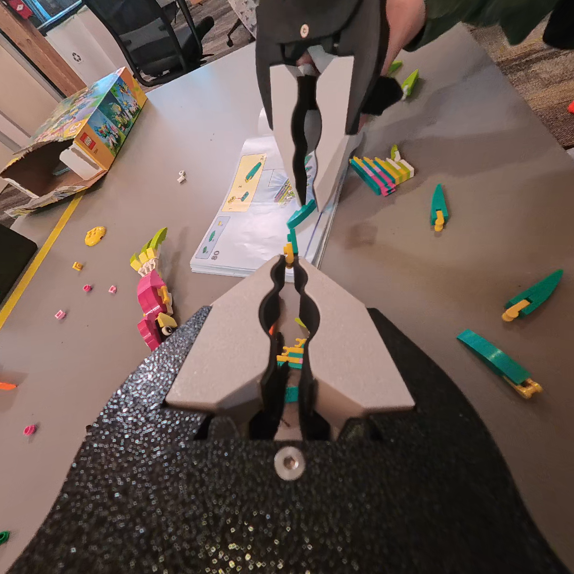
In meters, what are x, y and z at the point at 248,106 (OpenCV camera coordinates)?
(-0.057, -0.270, 0.382)

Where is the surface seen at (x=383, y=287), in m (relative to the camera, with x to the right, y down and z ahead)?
(0.067, 0.000, 0.177)

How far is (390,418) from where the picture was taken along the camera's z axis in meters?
0.062

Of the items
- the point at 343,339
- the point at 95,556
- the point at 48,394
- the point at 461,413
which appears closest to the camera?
the point at 95,556

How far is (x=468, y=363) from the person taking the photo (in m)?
0.140

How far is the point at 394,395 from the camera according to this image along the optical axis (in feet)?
0.218

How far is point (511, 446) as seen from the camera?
0.119m

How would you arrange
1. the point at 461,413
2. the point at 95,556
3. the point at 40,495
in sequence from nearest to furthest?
the point at 95,556 < the point at 461,413 < the point at 40,495

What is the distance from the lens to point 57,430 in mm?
214

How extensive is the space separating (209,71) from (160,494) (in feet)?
2.253

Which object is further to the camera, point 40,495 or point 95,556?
point 40,495

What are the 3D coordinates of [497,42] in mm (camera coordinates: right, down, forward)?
(1086, -1260, 1306)

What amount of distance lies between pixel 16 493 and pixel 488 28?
2355mm

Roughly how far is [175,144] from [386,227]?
1.221ft

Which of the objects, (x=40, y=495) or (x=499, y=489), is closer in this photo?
(x=499, y=489)

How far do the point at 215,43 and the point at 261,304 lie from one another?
13.595ft

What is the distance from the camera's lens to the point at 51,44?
10.125ft

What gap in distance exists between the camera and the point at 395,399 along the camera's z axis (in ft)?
0.216

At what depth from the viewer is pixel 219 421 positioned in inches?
2.36

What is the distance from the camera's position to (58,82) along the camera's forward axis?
2.584m

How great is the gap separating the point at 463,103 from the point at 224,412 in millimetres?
316

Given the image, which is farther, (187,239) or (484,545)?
(187,239)

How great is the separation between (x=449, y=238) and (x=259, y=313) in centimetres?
15.5
